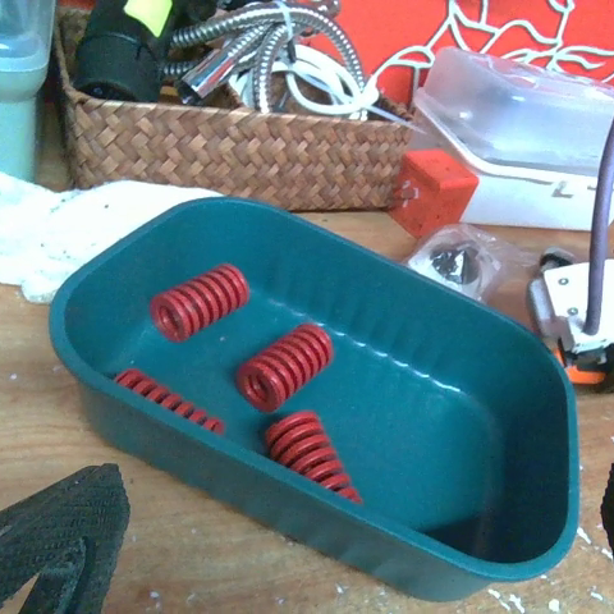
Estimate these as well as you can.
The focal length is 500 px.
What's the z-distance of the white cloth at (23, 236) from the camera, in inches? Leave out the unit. 11.4
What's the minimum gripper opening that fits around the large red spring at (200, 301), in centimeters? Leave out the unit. 2.7
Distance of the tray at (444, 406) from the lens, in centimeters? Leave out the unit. 31.7
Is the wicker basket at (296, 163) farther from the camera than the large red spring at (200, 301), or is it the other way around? wicker basket
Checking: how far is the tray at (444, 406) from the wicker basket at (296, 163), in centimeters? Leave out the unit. 21.4
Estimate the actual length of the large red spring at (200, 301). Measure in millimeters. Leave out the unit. 57
